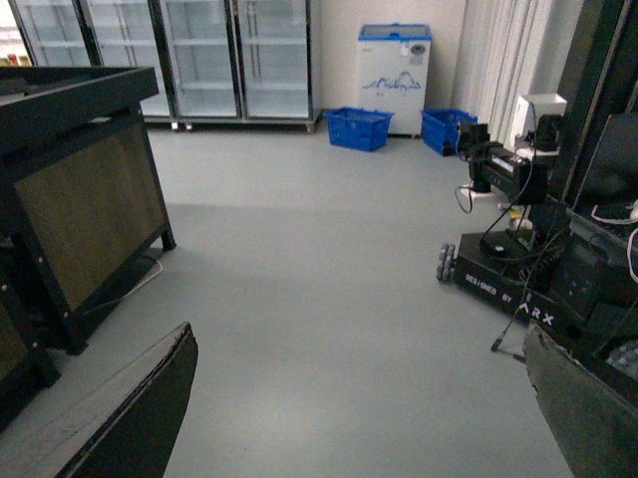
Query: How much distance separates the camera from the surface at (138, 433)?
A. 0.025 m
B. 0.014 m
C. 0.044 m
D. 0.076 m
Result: D
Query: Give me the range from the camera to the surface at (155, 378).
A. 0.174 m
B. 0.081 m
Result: B
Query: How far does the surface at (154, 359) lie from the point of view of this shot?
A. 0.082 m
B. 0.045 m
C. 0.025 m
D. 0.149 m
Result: A
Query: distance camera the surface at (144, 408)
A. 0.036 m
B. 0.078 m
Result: B
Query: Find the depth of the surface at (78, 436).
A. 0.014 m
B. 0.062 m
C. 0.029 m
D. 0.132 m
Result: B
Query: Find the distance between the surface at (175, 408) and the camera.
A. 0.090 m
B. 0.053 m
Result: A
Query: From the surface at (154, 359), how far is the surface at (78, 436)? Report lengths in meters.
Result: 0.022 m
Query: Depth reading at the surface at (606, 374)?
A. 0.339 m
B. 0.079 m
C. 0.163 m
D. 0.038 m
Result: B
